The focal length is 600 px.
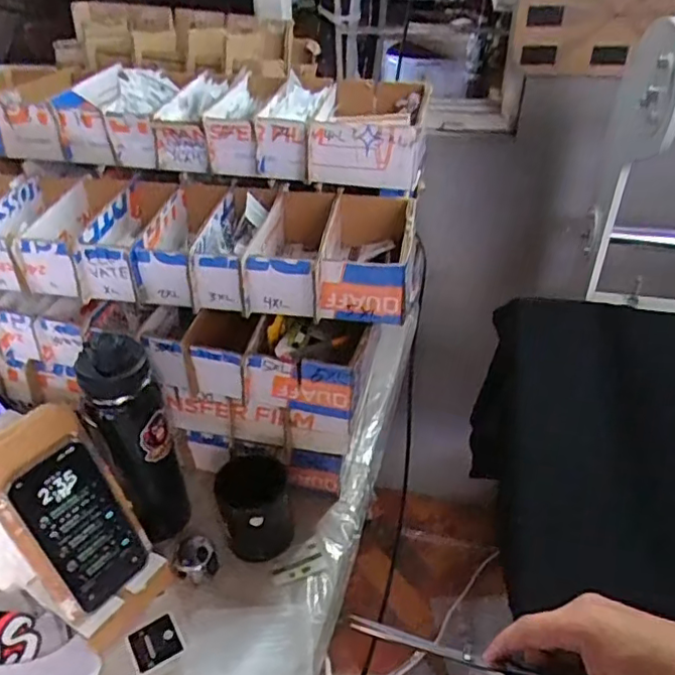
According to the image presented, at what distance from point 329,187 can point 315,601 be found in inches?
19.08

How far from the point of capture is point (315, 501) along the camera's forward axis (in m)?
0.76

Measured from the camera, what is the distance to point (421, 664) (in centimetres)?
135.0

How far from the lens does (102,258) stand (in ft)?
2.11

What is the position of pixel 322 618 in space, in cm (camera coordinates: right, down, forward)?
(-1.6, 30.0, 63.9)

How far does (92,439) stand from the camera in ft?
1.97

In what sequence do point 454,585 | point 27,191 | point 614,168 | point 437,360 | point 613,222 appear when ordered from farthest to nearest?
point 454,585 → point 437,360 → point 614,168 → point 613,222 → point 27,191

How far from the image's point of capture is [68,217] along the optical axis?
29.38 inches

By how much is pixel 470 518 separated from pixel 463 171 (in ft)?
3.27

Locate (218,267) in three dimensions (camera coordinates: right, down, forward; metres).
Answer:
(-0.125, -0.073, 0.625)

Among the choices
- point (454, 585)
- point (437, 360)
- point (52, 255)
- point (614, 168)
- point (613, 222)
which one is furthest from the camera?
point (454, 585)

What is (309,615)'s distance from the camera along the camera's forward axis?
2.096 feet

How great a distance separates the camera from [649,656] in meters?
0.38

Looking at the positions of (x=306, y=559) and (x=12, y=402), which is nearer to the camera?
(x=306, y=559)

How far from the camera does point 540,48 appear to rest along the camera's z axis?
91.8 cm

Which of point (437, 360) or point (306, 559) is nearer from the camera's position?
point (306, 559)

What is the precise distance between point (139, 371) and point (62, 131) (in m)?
0.38

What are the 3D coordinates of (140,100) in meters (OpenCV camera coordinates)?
(-0.255, -0.308, 0.776)

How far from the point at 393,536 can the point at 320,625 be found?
962 millimetres

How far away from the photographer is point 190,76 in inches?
34.33

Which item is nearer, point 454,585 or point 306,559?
point 306,559

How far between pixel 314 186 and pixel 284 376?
263 mm

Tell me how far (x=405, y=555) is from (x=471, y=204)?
2.963 ft
